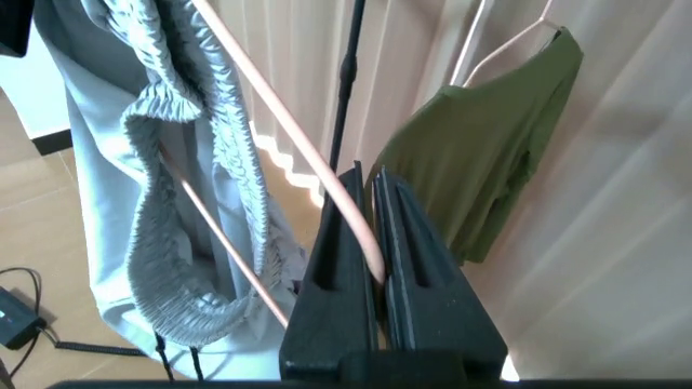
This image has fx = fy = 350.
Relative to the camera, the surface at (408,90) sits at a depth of 34.4 in.
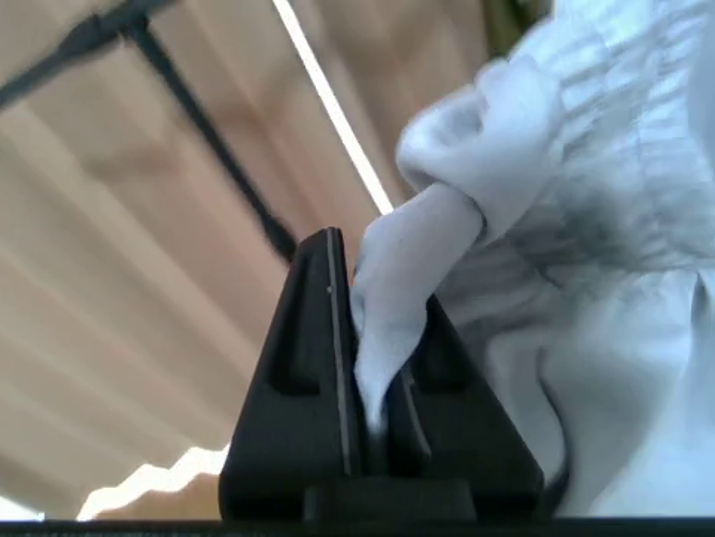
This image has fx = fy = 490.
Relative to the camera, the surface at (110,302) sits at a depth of 33.9 in.
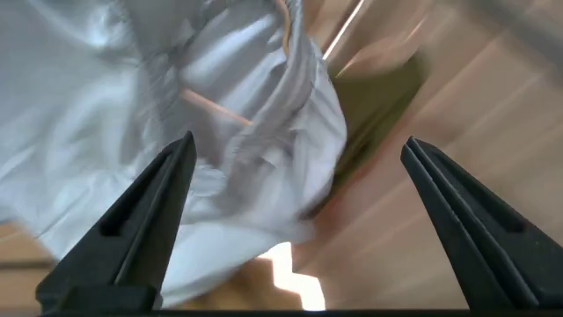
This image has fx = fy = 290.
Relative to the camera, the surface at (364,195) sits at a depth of 32.6 in.
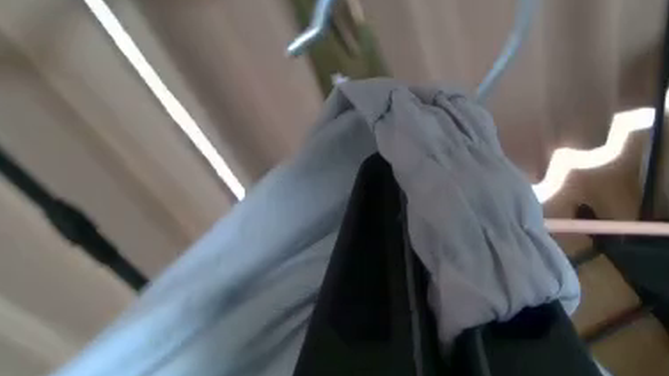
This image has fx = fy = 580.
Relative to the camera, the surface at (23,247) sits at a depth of 33.8 in.
